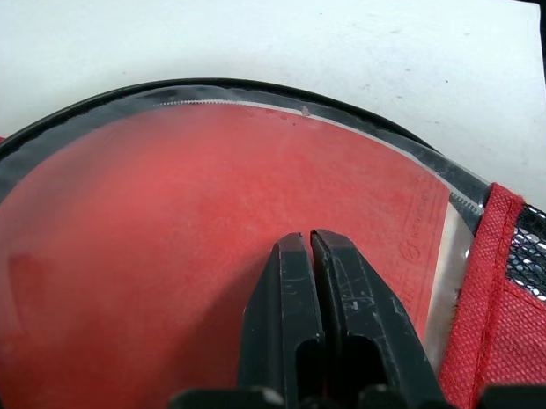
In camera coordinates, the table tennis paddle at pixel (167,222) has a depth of 11.3 cm.
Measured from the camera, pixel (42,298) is 9.5 cm away.
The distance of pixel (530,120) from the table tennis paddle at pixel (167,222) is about 21.2 cm.
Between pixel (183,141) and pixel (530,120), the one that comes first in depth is pixel (183,141).
